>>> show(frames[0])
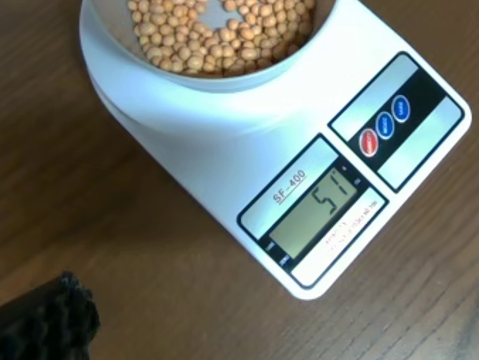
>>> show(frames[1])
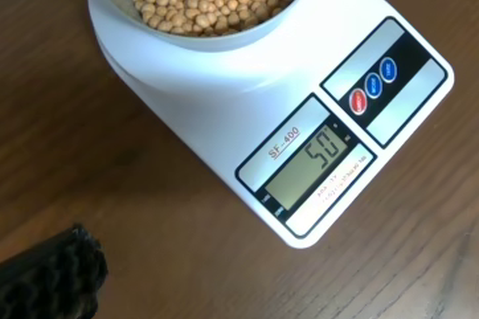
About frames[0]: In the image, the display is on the right.
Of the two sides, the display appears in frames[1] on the right.
